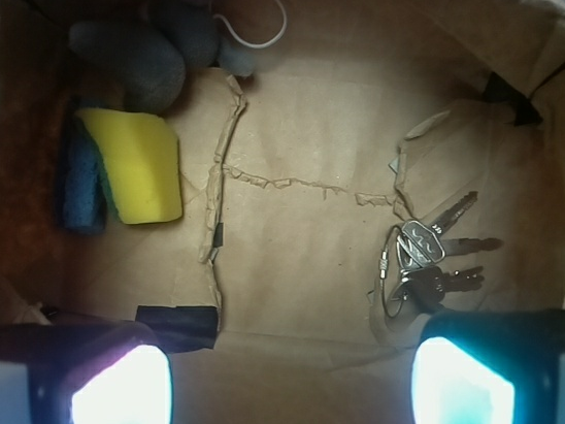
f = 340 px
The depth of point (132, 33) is 150 millimeters.
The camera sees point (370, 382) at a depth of 195 millimeters.
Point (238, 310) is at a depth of 199 millimeters.
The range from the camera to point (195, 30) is 161 millimeters.
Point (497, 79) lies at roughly 184 millimeters from the camera.
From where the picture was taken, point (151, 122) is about 164 millimeters away.
